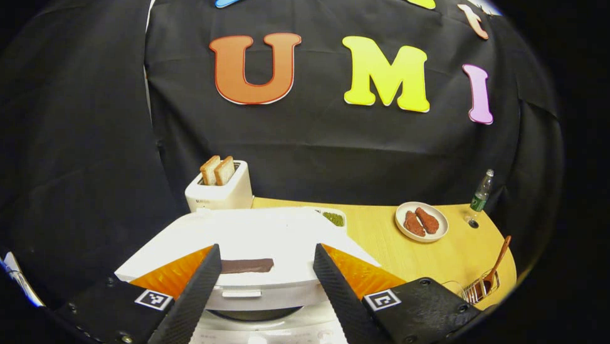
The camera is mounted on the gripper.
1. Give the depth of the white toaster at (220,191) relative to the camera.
~0.401 metres.
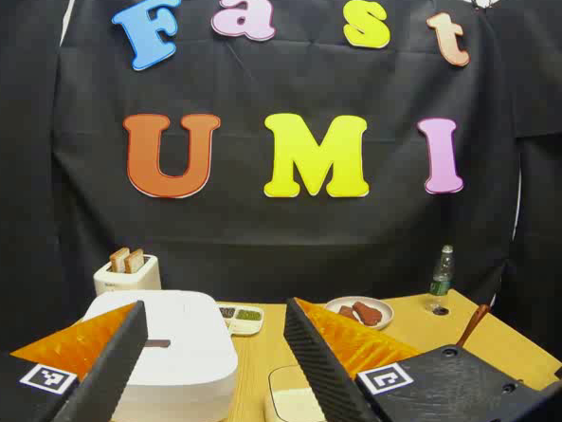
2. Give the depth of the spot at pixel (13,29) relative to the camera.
~0.465 metres.
